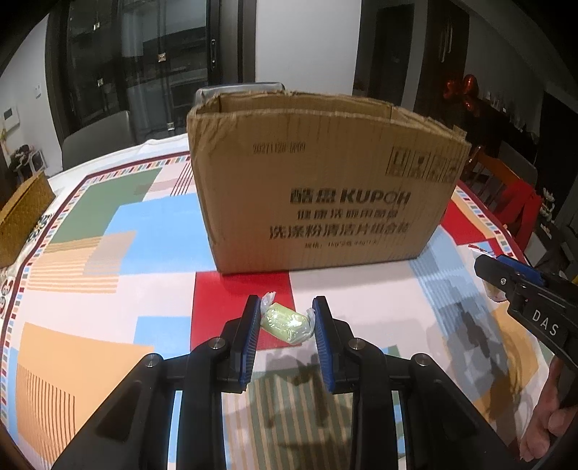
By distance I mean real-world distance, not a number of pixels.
### Measure how far the spot at pixel (367, 249) and the spot at pixel (227, 173) are from each other.
0.149 m

### Measure how far the spot at pixel (106, 323) and the spot at pixel (421, 162) are from each other.
0.330 m

### Measure how far the spot at pixel (151, 237) and the spot at pixel (230, 334) are from each other.
0.232 m

### Can you tell how far the spot at pixel (367, 249) is from the camera?
0.211 m

